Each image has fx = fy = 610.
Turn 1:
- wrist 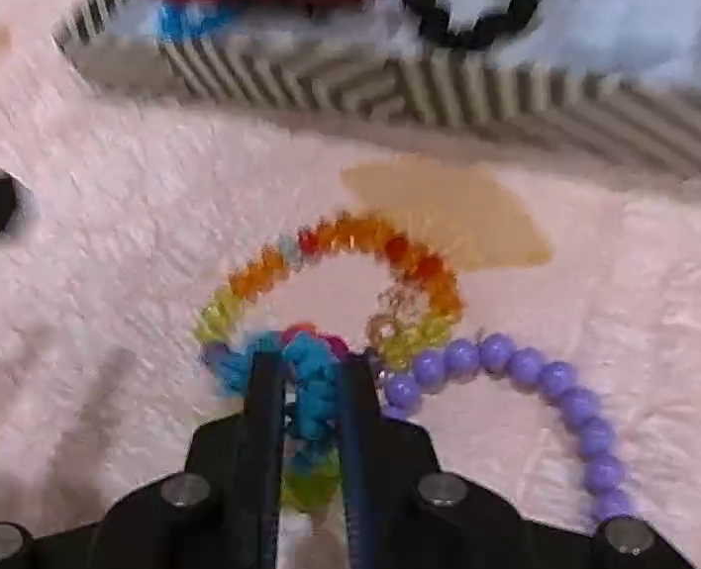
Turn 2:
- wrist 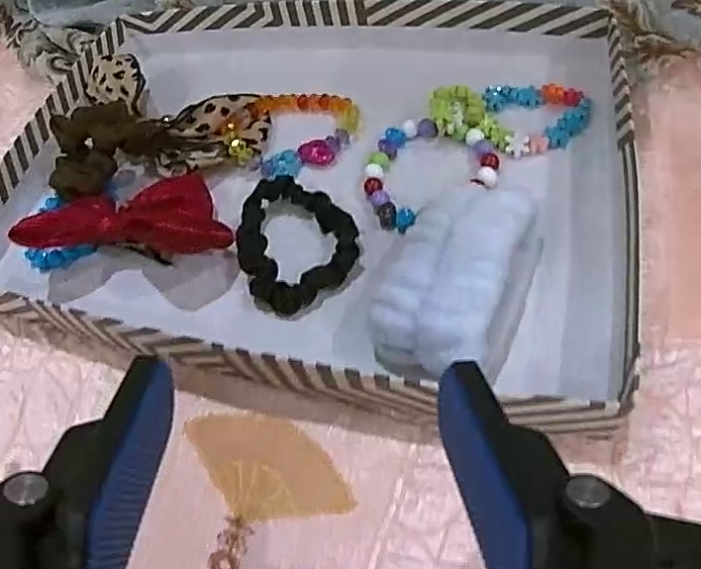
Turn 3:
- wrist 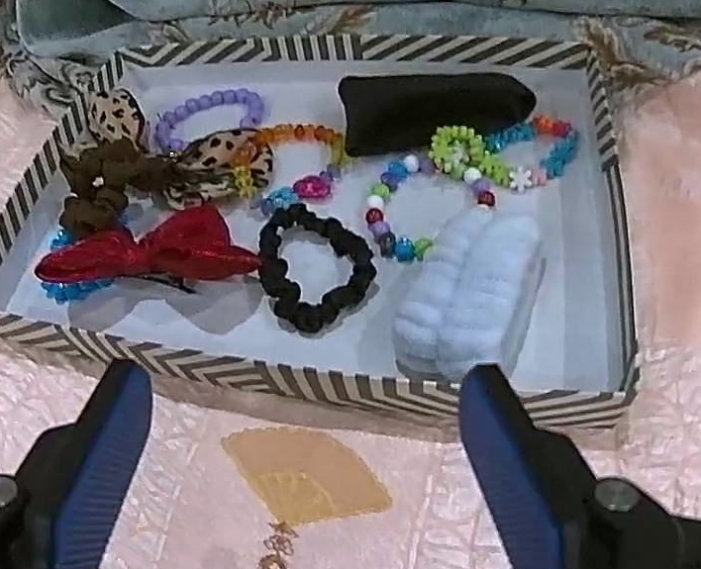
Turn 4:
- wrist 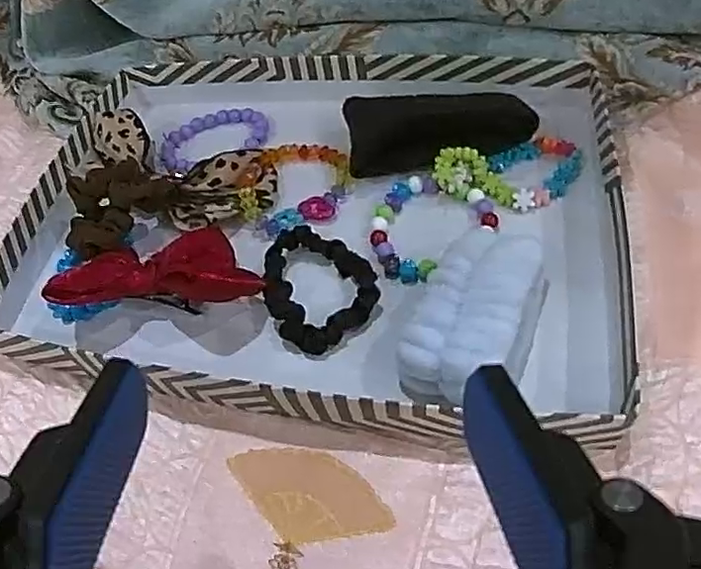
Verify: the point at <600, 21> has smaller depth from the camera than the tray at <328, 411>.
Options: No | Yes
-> No
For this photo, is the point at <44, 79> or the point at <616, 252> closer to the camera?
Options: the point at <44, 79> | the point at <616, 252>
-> the point at <616, 252>
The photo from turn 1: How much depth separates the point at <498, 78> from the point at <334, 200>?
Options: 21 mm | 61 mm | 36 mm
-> 36 mm
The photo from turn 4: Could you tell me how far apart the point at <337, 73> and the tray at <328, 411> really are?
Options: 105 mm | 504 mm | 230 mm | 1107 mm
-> 230 mm
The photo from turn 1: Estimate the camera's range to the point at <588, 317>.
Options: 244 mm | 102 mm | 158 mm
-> 158 mm
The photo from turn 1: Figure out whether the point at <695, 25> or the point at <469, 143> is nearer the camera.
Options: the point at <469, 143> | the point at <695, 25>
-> the point at <695, 25>
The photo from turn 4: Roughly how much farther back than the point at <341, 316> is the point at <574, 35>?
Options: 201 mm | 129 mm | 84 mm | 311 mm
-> 84 mm
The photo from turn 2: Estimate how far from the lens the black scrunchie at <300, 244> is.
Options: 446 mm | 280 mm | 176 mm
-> 280 mm
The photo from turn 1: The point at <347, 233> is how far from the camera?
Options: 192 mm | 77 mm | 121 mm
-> 192 mm
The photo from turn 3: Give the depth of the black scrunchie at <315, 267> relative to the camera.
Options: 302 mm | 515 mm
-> 302 mm
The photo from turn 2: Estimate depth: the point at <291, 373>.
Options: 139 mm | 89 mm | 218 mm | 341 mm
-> 218 mm
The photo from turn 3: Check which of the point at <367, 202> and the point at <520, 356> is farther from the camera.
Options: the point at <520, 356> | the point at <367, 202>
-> the point at <367, 202>
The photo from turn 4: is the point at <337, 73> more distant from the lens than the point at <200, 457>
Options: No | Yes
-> Yes
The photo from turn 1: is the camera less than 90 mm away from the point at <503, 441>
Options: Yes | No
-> No
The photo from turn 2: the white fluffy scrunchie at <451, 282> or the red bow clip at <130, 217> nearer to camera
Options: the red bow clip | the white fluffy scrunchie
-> the white fluffy scrunchie
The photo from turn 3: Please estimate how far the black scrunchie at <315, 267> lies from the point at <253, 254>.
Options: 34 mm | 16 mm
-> 34 mm
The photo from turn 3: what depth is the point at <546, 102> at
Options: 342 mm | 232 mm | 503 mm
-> 342 mm
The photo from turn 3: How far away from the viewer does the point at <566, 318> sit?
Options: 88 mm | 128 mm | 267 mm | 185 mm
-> 267 mm
